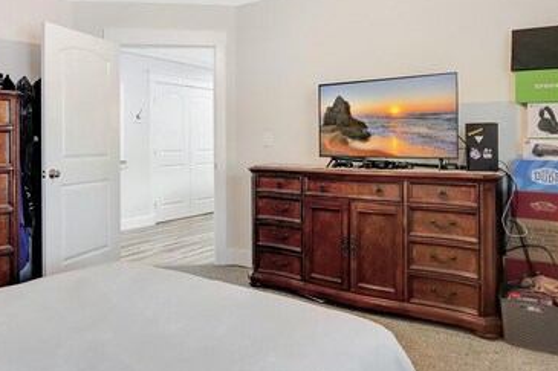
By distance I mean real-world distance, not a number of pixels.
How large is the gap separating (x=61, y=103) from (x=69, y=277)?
6.37 ft

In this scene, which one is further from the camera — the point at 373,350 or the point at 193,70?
the point at 193,70

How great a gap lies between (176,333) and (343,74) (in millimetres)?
2847

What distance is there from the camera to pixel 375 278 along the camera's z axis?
3.08 m

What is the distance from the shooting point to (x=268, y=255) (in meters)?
3.54

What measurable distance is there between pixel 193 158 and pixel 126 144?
1391 millimetres

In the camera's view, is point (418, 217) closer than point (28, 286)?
No

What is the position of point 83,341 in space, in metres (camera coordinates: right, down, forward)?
(-0.52, 0.41, 1.19)

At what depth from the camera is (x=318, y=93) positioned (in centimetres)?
365

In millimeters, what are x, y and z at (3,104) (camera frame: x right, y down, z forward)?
(-1783, -522, 2722)

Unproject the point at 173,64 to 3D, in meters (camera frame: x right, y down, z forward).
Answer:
(-1.60, -1.82, 6.56)

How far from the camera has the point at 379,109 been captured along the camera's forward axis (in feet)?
10.8

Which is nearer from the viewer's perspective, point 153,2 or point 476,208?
point 476,208

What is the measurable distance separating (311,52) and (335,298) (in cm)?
197

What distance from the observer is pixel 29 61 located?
11.5 feet

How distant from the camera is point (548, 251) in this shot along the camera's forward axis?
9.69 ft

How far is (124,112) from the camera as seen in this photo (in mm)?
5834

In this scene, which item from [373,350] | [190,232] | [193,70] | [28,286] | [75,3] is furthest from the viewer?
[193,70]

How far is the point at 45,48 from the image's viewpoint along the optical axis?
3.07 meters

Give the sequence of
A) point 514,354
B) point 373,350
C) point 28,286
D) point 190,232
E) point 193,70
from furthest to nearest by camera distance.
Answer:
1. point 193,70
2. point 190,232
3. point 514,354
4. point 28,286
5. point 373,350

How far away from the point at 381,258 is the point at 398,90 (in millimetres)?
1141

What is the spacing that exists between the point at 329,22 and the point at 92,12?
2094 millimetres

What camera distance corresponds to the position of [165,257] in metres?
4.50
